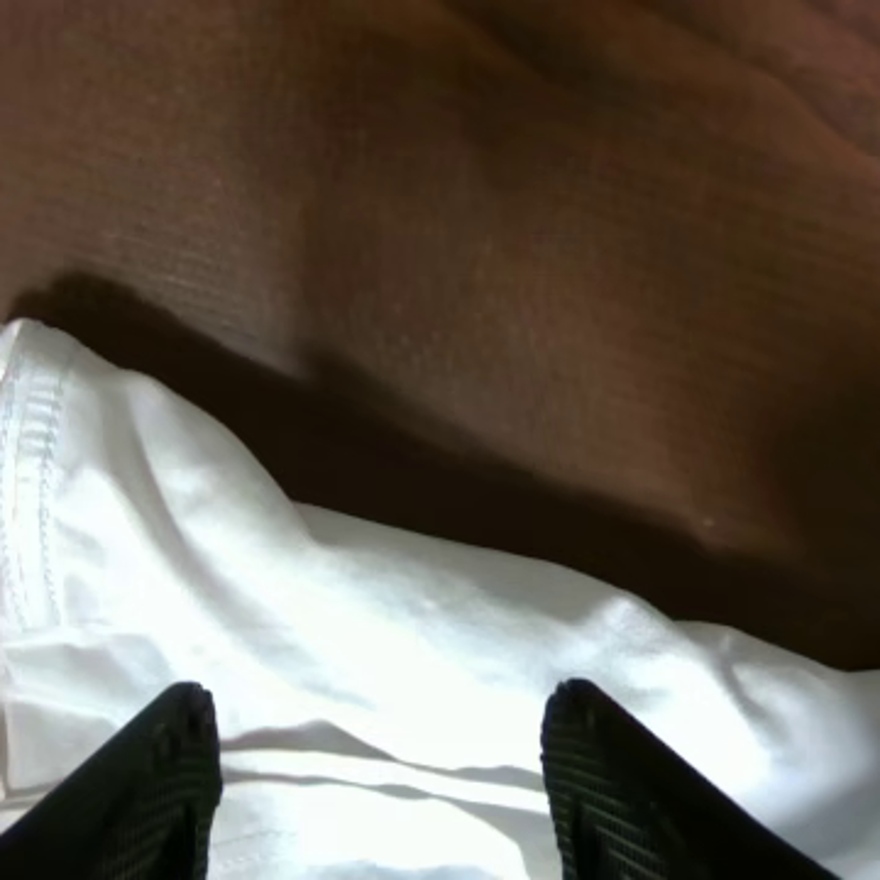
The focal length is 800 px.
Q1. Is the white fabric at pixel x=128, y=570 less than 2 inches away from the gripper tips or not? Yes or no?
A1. No.

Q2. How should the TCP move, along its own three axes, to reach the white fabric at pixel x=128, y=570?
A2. Left: 2.1 inches, down: 1.0 inches and forward: 2.6 inches.

